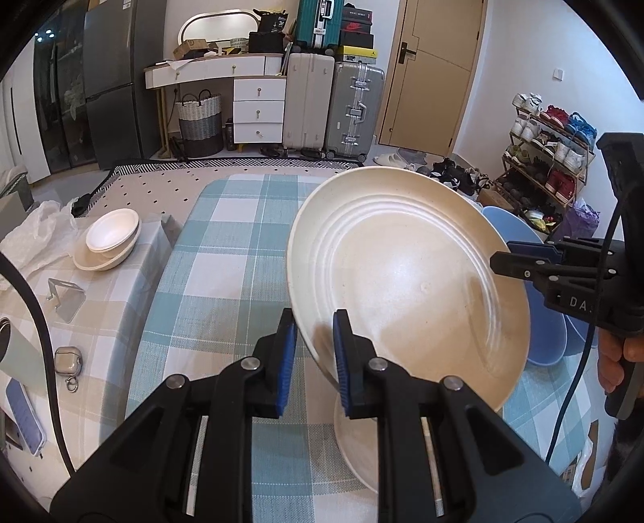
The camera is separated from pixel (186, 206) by 1.47 m.
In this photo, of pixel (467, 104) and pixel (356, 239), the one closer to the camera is pixel (356, 239).
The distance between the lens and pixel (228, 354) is 0.29 m.
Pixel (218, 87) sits 1.79 m from the camera.
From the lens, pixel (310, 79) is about 1.63 m away.
